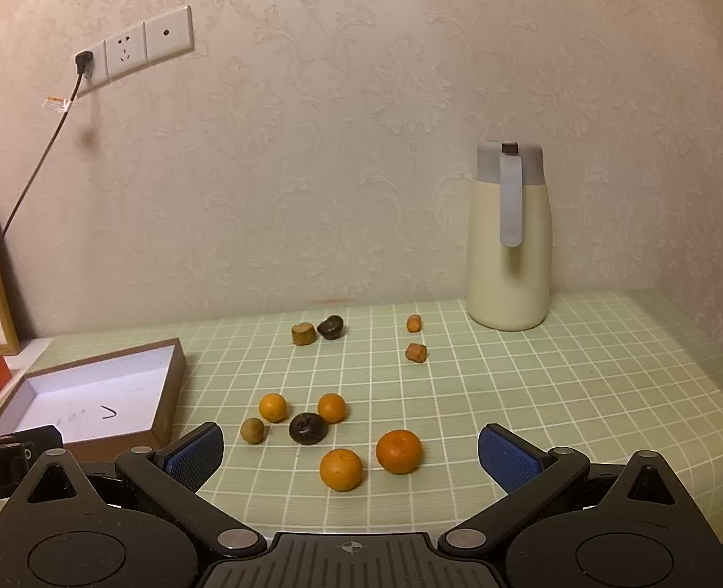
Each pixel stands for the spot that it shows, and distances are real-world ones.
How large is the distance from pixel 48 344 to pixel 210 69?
0.669 meters

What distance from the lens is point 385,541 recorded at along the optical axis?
5.5 cm

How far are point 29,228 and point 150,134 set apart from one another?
1.279ft

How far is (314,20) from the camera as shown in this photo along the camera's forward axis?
502mm

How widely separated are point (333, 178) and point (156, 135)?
32.3cm

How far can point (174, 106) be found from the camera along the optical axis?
0.552 m

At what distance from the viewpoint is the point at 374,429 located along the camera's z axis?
403 mm

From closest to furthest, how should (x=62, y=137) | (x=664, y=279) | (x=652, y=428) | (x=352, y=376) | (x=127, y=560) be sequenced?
(x=127, y=560), (x=652, y=428), (x=352, y=376), (x=62, y=137), (x=664, y=279)

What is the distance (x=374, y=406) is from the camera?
17.17 inches

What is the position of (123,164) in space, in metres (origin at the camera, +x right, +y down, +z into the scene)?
(-0.427, -0.246, 0.588)

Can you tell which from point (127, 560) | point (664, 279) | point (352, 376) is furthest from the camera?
point (664, 279)

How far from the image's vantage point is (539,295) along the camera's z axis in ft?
1.735

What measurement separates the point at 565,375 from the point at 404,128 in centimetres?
42.7

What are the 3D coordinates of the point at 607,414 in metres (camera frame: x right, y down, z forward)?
(0.285, 0.131, 0.369)

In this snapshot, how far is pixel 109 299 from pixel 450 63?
0.776 meters

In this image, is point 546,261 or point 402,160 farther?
point 402,160

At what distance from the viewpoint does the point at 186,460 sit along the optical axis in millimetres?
94

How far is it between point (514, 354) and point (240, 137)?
531 millimetres

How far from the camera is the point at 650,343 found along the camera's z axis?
1.561 feet

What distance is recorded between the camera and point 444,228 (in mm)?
635

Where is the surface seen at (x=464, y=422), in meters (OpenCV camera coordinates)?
(0.111, 0.136, 0.395)

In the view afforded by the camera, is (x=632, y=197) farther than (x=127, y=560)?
Yes

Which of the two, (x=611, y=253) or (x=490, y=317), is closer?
(x=490, y=317)
